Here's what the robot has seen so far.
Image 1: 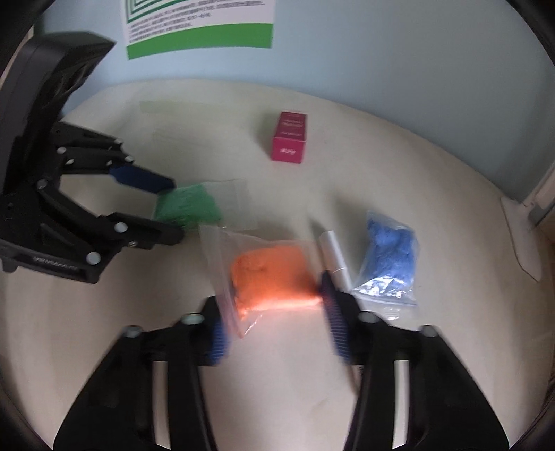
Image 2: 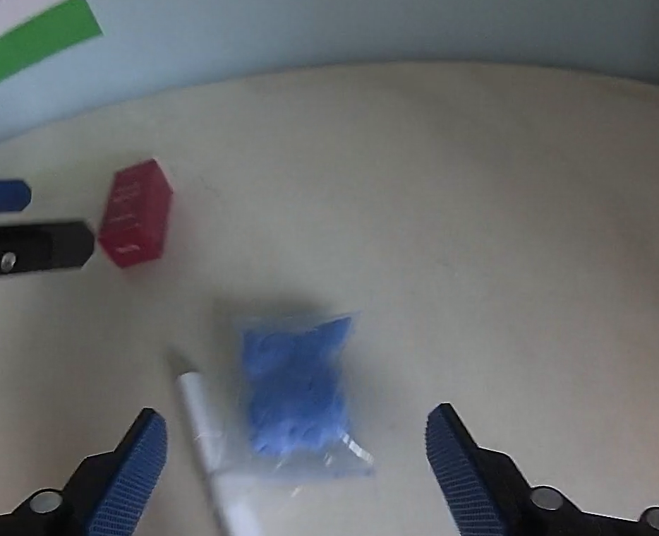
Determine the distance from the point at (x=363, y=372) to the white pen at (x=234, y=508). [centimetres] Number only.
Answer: 7
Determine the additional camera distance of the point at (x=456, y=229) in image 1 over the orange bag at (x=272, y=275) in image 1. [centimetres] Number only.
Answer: 6
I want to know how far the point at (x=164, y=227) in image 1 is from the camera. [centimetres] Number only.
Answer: 12
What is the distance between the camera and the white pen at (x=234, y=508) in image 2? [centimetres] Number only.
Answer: 14
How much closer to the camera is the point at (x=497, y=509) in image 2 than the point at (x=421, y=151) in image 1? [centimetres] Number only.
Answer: 18
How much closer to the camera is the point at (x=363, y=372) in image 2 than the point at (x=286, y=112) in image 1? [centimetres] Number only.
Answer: 4
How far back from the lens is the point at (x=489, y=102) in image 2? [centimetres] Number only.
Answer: 27
